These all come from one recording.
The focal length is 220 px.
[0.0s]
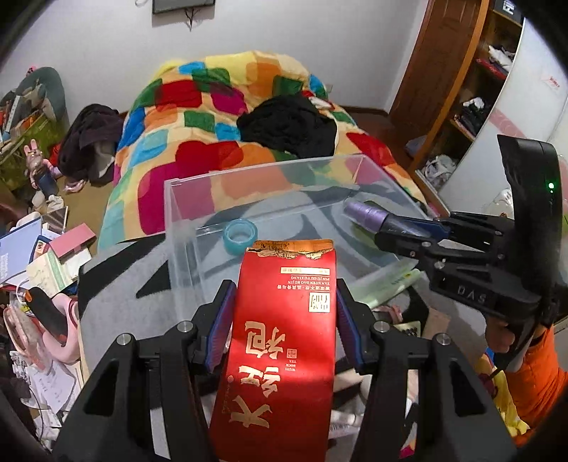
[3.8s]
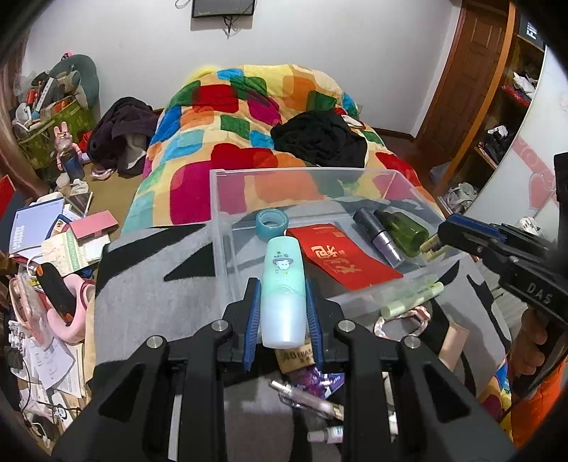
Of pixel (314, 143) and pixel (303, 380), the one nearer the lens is pixel (303, 380).
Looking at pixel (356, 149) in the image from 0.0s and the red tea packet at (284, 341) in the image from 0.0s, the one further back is pixel (356, 149) in the image from 0.0s.
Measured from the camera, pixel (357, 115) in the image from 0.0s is 201 centimeters away.
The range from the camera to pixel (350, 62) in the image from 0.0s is 150 centimeters.
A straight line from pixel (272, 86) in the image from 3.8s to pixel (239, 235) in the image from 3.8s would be 70 centimeters long.
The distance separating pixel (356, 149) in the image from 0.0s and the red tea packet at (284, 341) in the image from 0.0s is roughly 64 centimeters.
